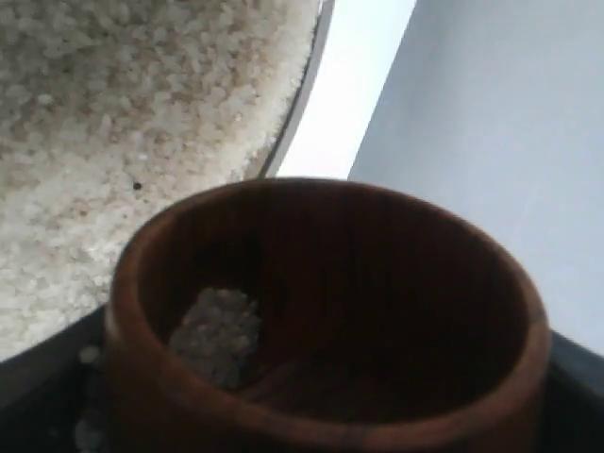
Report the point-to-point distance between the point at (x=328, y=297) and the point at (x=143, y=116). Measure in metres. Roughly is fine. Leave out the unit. 0.08
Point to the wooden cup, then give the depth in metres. (x=321, y=282), 0.12m
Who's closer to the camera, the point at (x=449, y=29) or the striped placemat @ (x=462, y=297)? No striped placemat visible
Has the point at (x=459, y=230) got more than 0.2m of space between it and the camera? No
